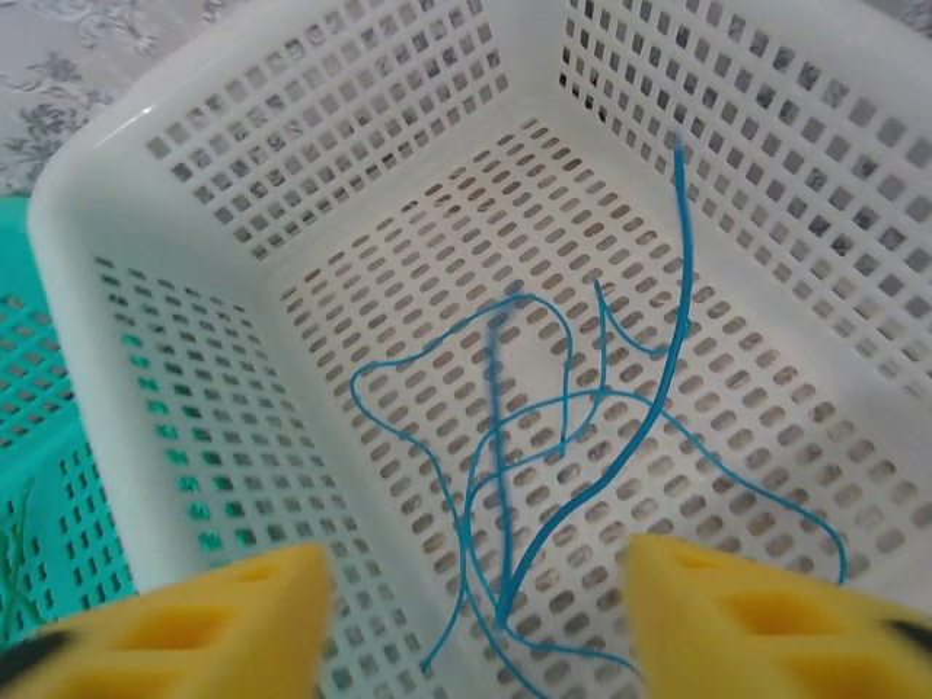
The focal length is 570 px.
Is the teal basket at (63,561) less than 0.15 meters from where the fingers end? (yes/no)
no

Tell me the end-effector-frame translation to the white basket at (338,175).
0.067 meters left, 0.029 meters up, 0.234 meters forward

